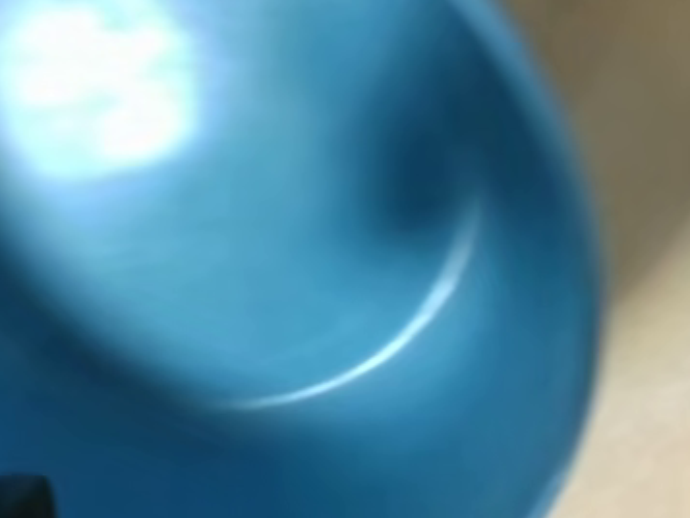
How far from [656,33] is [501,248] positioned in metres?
0.036

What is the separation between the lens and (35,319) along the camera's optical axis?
167 millimetres

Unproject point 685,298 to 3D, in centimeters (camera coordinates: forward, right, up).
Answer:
(17.0, 4.9, -0.6)

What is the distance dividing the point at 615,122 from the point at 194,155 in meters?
0.058

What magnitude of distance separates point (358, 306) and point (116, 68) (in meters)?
0.046

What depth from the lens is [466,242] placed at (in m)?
0.159

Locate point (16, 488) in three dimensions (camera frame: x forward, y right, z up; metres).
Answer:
(0.117, -0.033, -0.023)

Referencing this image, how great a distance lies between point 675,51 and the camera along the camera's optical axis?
15.8cm

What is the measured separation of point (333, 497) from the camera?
15.5 cm

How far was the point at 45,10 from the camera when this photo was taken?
156 millimetres

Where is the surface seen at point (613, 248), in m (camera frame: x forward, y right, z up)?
(0.168, 0.039, 0.002)

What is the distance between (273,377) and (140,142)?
0.038 metres

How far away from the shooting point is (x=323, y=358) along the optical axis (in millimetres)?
168

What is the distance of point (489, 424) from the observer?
0.146 meters

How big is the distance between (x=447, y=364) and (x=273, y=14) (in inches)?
2.04

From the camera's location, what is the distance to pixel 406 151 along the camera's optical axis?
157 millimetres

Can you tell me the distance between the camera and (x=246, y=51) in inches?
6.09
